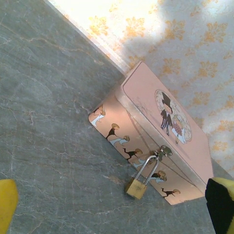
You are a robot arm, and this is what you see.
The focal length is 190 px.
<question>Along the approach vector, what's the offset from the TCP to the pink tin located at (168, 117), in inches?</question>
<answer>The approach-axis offset between the TCP and the pink tin located at (168, 117) is 9.8 inches.</answer>
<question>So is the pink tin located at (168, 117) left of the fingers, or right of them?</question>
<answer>With the gripper as reference, the pink tin located at (168, 117) sits to the right.</answer>
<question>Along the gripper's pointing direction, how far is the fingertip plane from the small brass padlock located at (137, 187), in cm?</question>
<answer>The remaining forward travel before the fingers are even with the small brass padlock located at (137, 187) is 15.1 centimeters.</answer>
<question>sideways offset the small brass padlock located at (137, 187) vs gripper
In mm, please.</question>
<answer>The left/right gap between the gripper fingers and the small brass padlock located at (137, 187) measures 42 millimeters to the right.</answer>
